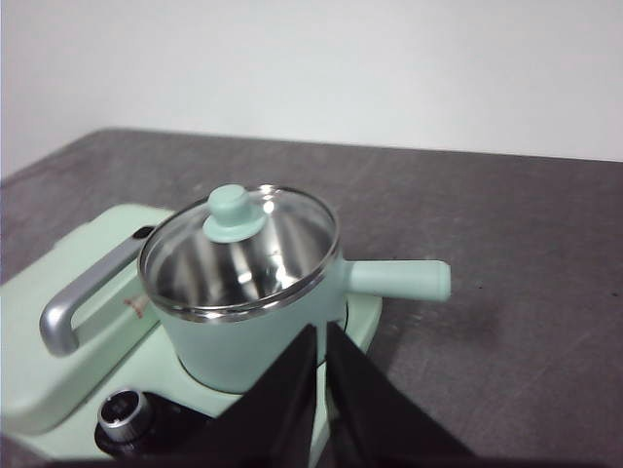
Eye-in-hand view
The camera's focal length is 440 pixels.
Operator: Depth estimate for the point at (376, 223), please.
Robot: 59.0 cm
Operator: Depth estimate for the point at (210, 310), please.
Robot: 28.7 cm
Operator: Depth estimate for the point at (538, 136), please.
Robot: 66.7 cm
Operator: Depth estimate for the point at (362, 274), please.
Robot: 33.9 cm
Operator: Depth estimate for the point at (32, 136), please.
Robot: 122.2 cm
